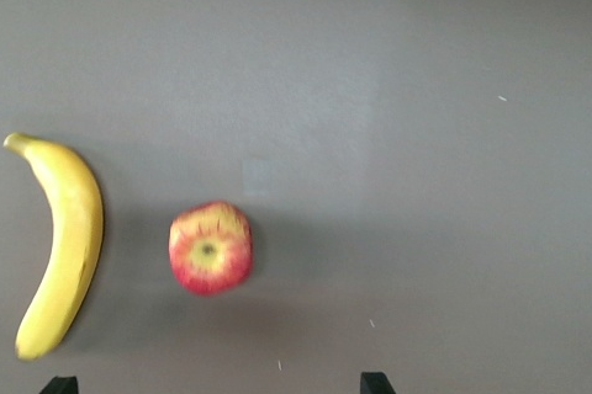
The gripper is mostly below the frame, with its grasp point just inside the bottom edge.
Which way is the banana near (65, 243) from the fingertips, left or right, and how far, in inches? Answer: Should be 5.5 in left.
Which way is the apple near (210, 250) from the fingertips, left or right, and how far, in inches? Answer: Should be 0.9 in left.
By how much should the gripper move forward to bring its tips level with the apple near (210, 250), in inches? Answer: The apple near (210, 250): 7.7 in.
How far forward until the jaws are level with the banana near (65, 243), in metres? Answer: Roughly 0.218 m.
